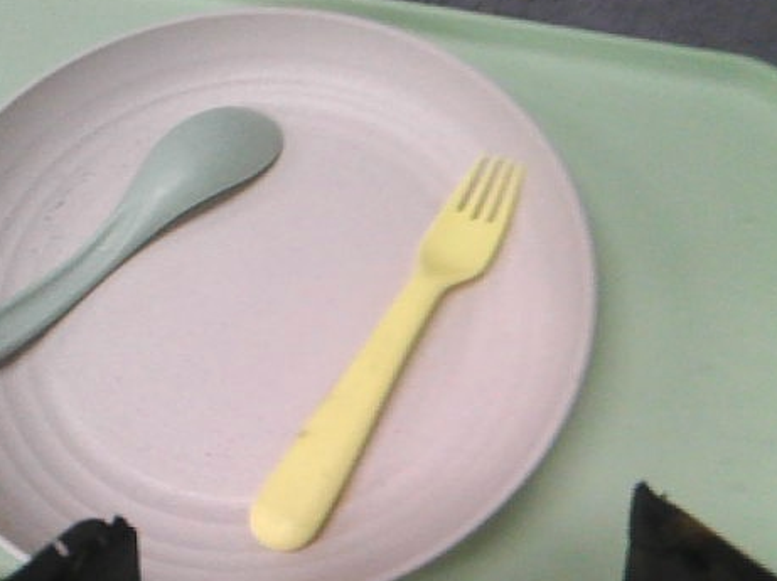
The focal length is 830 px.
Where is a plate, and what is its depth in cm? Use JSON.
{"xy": [154, 408], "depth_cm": 27.9}
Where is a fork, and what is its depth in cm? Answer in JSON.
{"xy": [304, 487], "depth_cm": 25.4}
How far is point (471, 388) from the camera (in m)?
0.280
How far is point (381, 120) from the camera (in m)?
0.323
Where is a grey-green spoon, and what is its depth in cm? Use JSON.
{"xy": [221, 147], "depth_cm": 30.8}
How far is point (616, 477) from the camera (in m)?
0.264
